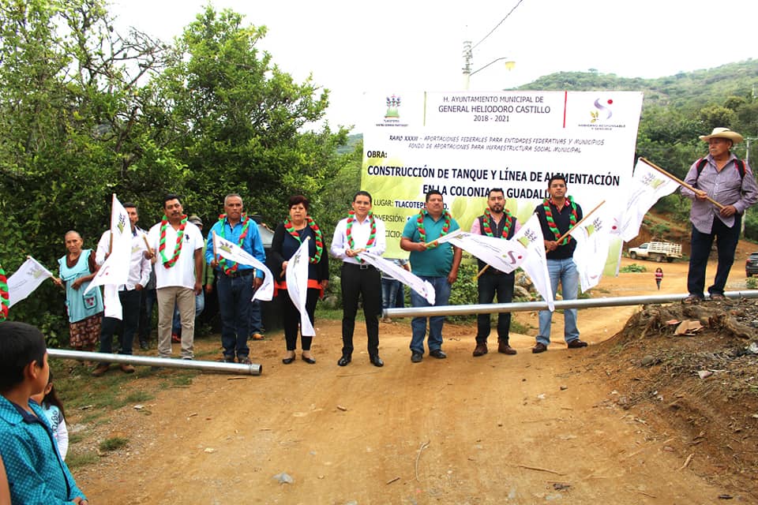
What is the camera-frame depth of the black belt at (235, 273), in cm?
724.6
